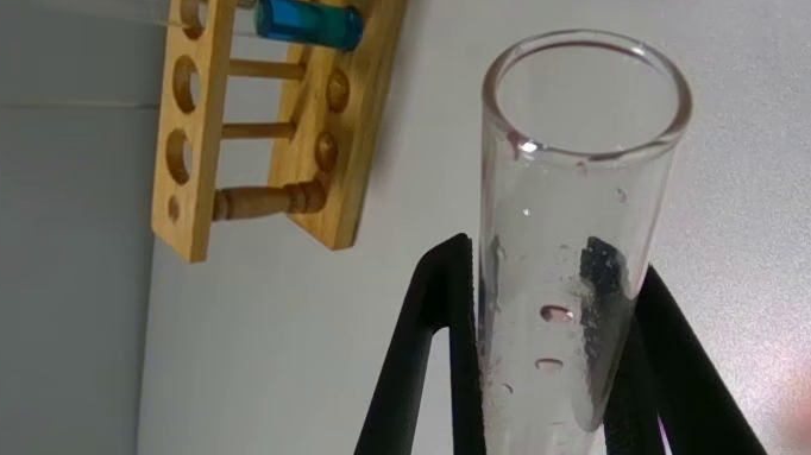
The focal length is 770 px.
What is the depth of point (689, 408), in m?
0.10
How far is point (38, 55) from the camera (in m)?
0.46
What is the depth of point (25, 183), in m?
0.49
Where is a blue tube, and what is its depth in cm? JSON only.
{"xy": [294, 21], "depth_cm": 31.2}
